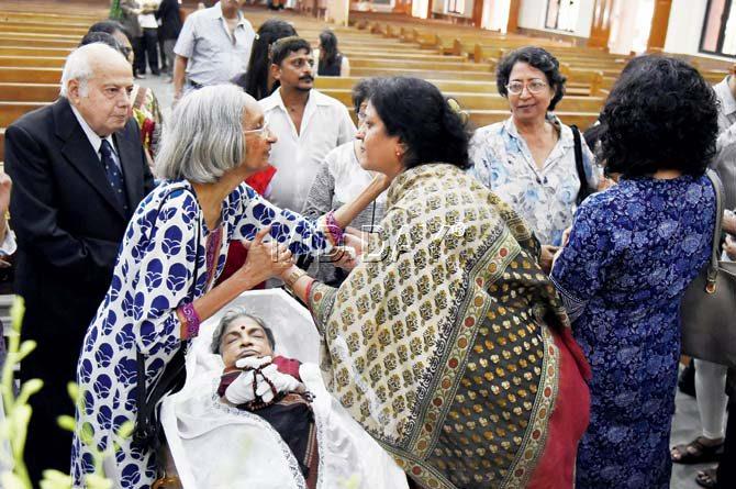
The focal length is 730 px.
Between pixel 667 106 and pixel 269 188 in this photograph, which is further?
pixel 269 188

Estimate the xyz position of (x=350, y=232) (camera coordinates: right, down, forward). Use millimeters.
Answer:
(-56, -40, 2389)

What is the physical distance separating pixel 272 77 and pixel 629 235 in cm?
216

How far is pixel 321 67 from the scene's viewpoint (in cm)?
617

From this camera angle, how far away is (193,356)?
2199 millimetres

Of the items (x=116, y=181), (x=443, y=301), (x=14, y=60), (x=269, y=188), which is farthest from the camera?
(x=14, y=60)

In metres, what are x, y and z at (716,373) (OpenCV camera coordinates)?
(1.38, 0.51, 2.88)

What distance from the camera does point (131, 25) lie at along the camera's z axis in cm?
1012

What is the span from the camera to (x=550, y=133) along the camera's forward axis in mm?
2670

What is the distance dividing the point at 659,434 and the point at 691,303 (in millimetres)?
391

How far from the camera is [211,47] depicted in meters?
4.97

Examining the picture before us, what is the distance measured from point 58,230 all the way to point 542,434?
144cm

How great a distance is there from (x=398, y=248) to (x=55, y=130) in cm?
117

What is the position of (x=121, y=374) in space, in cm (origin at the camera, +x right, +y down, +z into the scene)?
(-61, 32, 179)

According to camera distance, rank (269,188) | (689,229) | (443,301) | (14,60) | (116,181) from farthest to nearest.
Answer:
1. (14,60)
2. (269,188)
3. (116,181)
4. (689,229)
5. (443,301)

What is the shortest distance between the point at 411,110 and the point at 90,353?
1008 millimetres

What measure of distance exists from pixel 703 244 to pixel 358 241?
0.99 metres

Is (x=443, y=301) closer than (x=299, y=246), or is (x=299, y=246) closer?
(x=443, y=301)

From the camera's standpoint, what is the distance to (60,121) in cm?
215

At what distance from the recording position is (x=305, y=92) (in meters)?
3.22

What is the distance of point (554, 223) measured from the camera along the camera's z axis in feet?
8.33

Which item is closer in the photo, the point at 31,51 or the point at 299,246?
the point at 299,246

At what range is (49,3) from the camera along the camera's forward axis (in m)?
14.3
